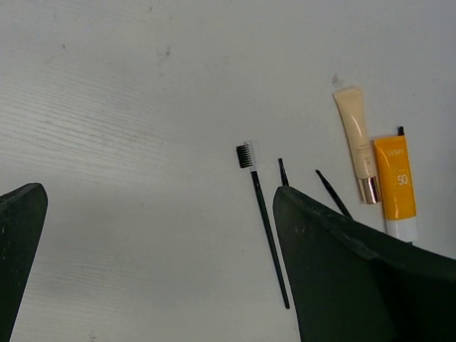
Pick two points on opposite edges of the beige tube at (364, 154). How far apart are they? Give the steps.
True size ≈ 12.6 cm
Edges: (346, 89), (378, 201)
Apparent size = √((378 - 346)² + (201 - 89)²) = 116 px
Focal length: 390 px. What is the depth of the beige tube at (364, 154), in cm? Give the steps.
Distance = focal length · true size / apparent size = 390 · 12.6 / 116 = 42.4 cm
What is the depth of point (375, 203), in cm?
41.8
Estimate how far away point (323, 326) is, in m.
0.101
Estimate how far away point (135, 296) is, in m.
0.349
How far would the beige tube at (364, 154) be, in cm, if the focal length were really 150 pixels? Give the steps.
Distance = focal length · true size / apparent size = 150 · 12.6 / 116 = 16.3 cm
